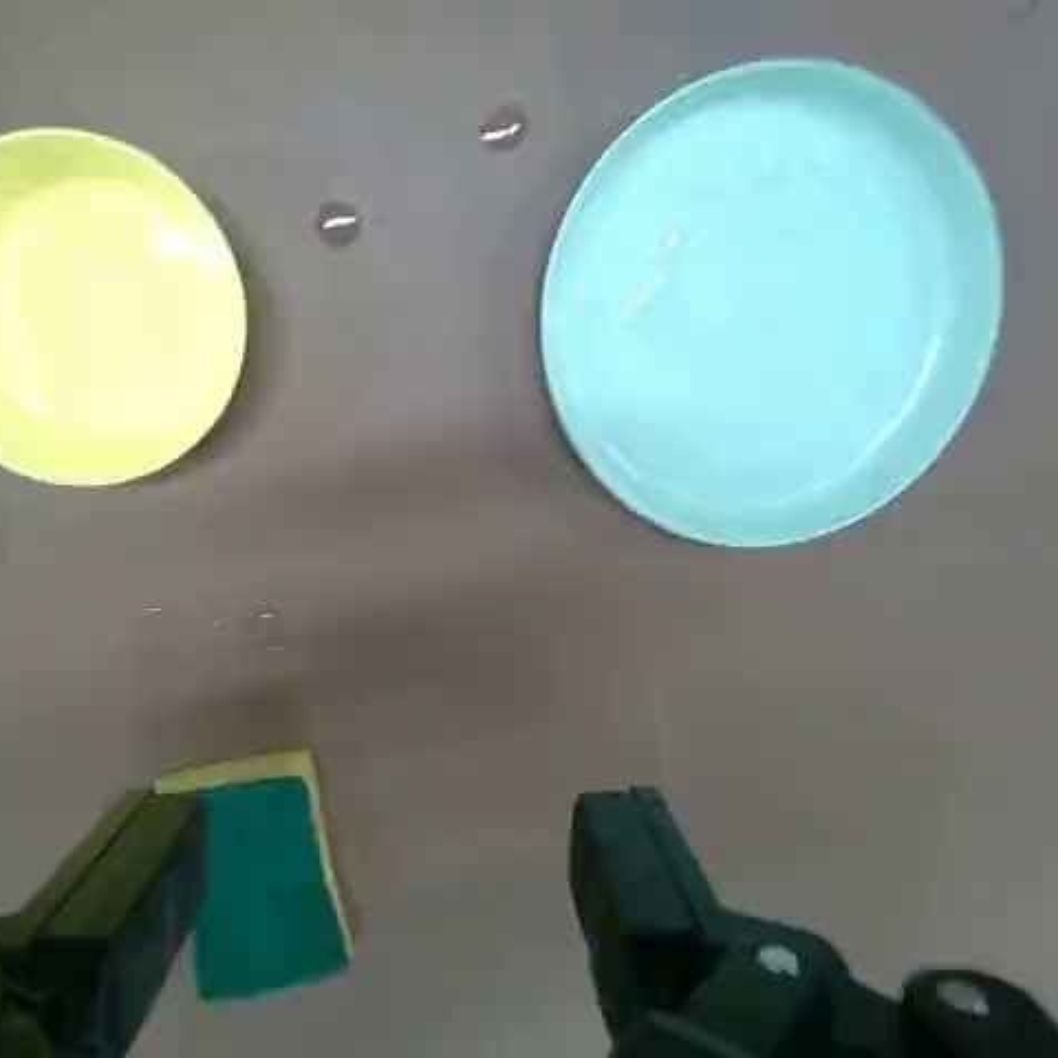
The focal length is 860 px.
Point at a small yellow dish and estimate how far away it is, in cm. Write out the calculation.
Pixel: (69, 303)
Endpoints: (68, 131), (68, 483)
Size in the image = 483 - 131 = 352 px
Real size ≈ 12.1 cm
Distance from the camera = focal length × real size / size in the image = 860 × 12.1 / 352 = 29.6 cm
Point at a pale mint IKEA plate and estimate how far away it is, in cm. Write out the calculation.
Pixel: (774, 292)
Endpoints: (598, 477), (948, 128)
Size in the image = √((948 - 598)² + (477 - 128)²) = 494 px
Real size ≈ 18.5 cm
Distance from the camera = focal length × real size / size in the image = 860 × 18.5 / 494 = 32.2 cm
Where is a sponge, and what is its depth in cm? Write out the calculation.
Pixel: (274, 931)
Endpoints: (231, 760), (280, 989)
Size in the image = √((280 - 231)² + (989 - 760)²) = 234 px
Real size ≈ 10.7 cm
Distance from the camera = focal length × real size / size in the image = 860 × 10.7 / 234 = 39.3 cm
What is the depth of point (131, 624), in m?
0.36
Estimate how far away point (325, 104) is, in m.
0.32
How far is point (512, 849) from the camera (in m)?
0.40
